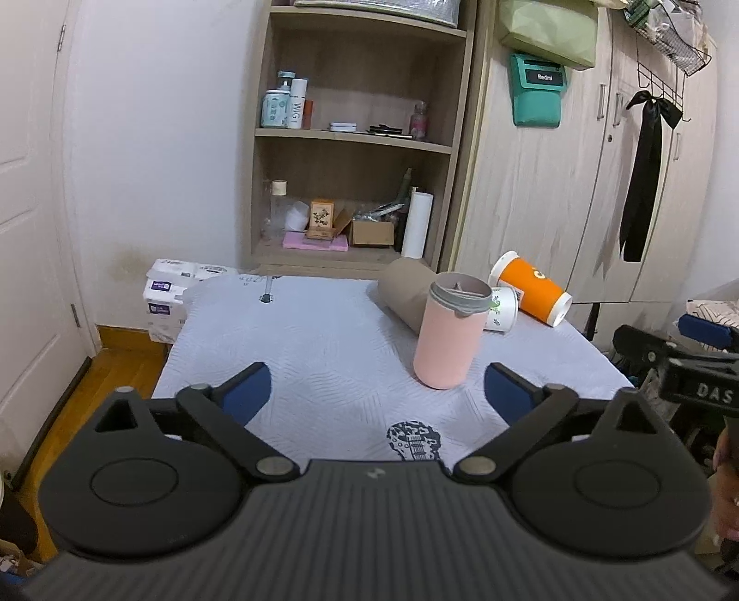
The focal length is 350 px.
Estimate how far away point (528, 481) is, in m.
0.052
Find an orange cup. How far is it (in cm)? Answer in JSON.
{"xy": [531, 288], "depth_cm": 51.1}
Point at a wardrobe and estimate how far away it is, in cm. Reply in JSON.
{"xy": [591, 185], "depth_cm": 76.4}
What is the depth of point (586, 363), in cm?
41.6
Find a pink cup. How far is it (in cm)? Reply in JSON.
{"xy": [449, 334], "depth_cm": 31.1}
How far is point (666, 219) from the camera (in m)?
0.869
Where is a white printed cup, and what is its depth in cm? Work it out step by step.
Position in the image: (501, 309)
Opposite edges: (499, 332), (508, 286)
Apparent span = √((508 - 499)² + (332 - 286)²) = 47 px
Physical span ≈ 6.4 cm
Depth = focal length · physical span / apparent span = 350 · 6.4 / 47 = 47.7 cm
